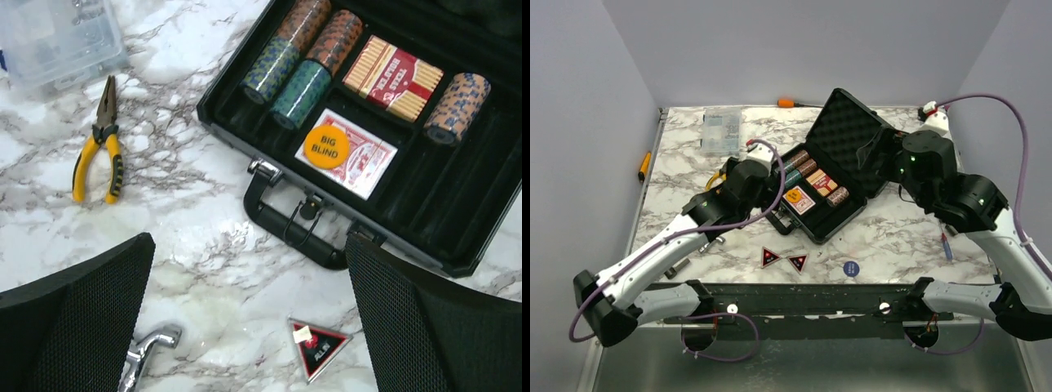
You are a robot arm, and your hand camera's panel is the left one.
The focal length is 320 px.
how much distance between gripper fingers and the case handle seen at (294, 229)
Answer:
approx. 20.0cm
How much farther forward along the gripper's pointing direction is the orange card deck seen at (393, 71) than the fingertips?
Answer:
approx. 25.4cm
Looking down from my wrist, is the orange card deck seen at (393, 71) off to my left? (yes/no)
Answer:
no
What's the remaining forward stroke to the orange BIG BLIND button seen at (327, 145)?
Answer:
approx. 18.5cm
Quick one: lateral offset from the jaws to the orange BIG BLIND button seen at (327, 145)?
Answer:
7.5cm right
